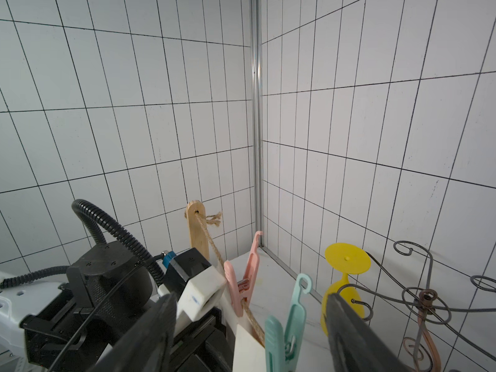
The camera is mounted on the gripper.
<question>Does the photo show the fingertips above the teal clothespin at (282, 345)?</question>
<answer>yes</answer>
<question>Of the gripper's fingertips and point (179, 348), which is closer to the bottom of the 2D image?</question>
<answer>point (179, 348)</answer>
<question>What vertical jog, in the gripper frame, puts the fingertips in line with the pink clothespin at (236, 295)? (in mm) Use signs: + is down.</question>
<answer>81</answer>
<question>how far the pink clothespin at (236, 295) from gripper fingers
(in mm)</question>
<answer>106</answer>
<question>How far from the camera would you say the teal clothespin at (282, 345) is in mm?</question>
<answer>142</answer>
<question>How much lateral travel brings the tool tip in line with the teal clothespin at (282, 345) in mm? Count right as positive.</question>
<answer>21</answer>
